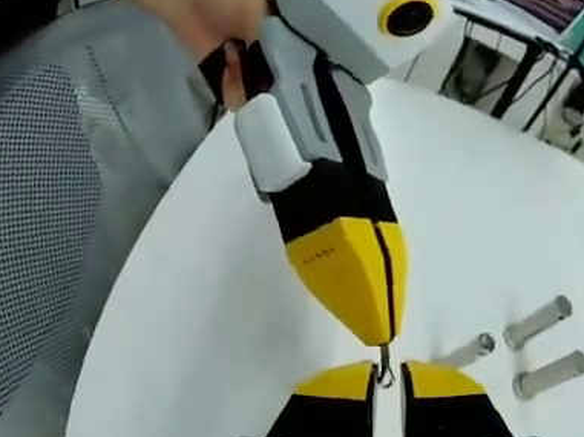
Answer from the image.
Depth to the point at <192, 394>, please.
6.9 inches

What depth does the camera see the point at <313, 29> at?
4.6 inches

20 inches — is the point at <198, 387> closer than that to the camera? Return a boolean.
true

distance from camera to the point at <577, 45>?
39.7 inches

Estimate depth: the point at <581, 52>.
38.5 inches

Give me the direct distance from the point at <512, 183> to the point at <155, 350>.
17.4 inches

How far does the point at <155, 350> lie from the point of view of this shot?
7.5 inches

